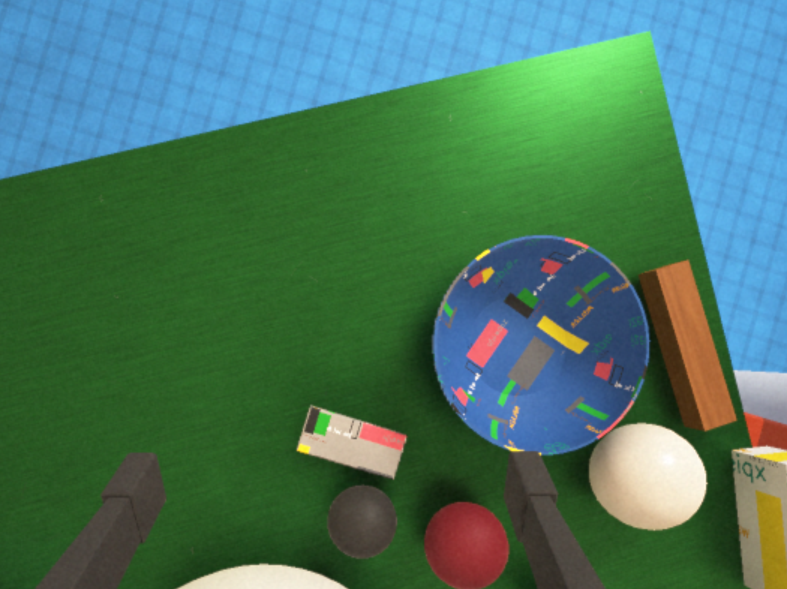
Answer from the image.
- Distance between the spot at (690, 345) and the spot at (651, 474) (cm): 8.2
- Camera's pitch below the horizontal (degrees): 81
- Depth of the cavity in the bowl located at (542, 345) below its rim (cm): 3.5
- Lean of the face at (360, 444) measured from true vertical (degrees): 90
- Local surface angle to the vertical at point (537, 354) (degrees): 90
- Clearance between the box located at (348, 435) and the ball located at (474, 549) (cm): 2.8
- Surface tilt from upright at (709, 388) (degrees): 90
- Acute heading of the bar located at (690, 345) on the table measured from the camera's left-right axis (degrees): 72
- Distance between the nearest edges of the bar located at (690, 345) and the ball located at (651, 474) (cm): 2.0
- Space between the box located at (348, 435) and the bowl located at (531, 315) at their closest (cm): 3.4
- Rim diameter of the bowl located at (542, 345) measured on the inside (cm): 10.4
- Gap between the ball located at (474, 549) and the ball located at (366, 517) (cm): 1.6
